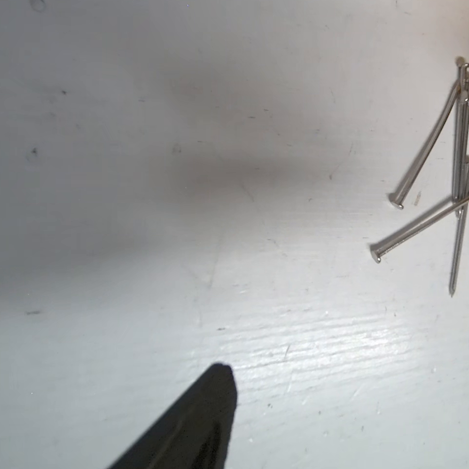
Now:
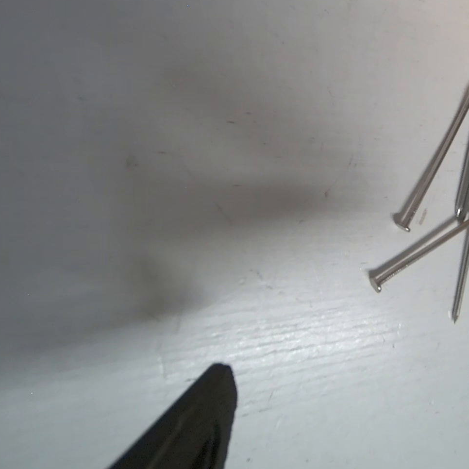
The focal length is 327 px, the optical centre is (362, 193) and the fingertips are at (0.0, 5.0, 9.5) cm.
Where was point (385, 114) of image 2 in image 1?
[379, 109]
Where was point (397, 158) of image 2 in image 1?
[391, 147]
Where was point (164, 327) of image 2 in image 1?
[200, 283]
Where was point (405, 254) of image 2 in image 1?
[402, 231]
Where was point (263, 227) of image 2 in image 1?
[278, 203]
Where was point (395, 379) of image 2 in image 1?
[398, 345]
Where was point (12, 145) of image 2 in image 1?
[92, 136]
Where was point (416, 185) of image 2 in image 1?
[408, 169]
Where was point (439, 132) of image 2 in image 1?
[428, 124]
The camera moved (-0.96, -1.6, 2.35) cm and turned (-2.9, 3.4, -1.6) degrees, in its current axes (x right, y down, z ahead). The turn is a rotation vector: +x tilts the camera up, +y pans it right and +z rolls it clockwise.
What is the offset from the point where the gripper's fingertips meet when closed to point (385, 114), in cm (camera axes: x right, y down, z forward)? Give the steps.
In image 1: (379, 109)
Lens distortion: small
Corrected for the turn = (379, 109) rotated by (2.9, -3.4, 1.6) degrees = (362, 91)
Parallax in x = 362 - 385 = -23 px
Pixels from centre = 362 - 362 = 0 px
Depth = (focal length * move right - pixels from centre * move ahead) / parallax = (327 * (-0.96) - 0 * 2.35) / (-23) = (-313.92 - 0) / (-23) = -313.92 / (-23) = 13.6 cm
Right of the camera ~ 1.0 cm
Down from the camera ~ -3.1 cm
Offset = (right, down, depth) - fingertips = (1.0, -3.1, 13.6) - (0.0, 5.0, 9.5) = (1.0, -8.1, 4.1) cm
Between the fingers? no
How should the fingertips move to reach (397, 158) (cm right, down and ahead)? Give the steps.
In image 1: (391, 147)
Lens distortion: small
Corrected for the turn = (391, 147) rotated by (2.9, -3.4, 1.6) degrees = (373, 131)
Parallax in y = 131 - 158 = -27 px
Pixels from centre = 131 - 193 = -62 px
Depth = (focal length * move down - pixels from centre * move ahead) / parallax = (327 * (-1.6) - (-62) * 2.35) / (-27) = (-523.2 - (-145.7)) / (-27) = -377.5 / (-27) = 14.0 cm
Right of the camera = (x - centre x) * depth / focal length = (397 - 362) * 14.0 / 327 = 1.5 cm
Down from the camera = (y - centre y) * depth / focal length = (158 - 193) * 14.0 / 327 = -1.5 cm
Offset = (right, down, depth) - fingertips = (1.5, -1.5, 14.0) - (0.0, 5.0, 9.5) = (1.5, -6.5, 4.5) cm
Between the fingers? no
